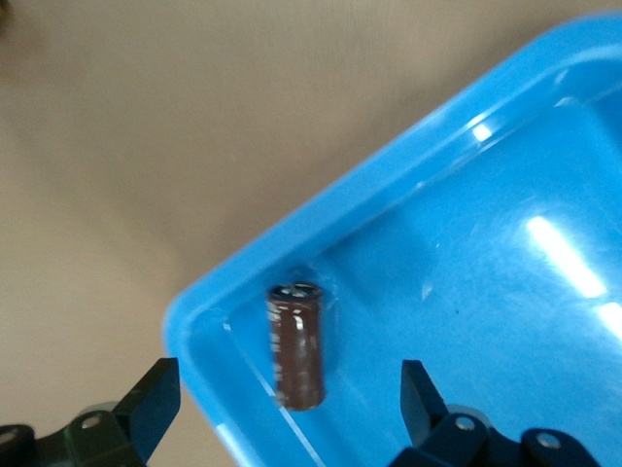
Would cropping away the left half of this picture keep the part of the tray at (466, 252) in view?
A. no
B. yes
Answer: B
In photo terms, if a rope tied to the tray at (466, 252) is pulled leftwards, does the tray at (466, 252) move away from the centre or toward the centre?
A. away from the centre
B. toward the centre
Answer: B
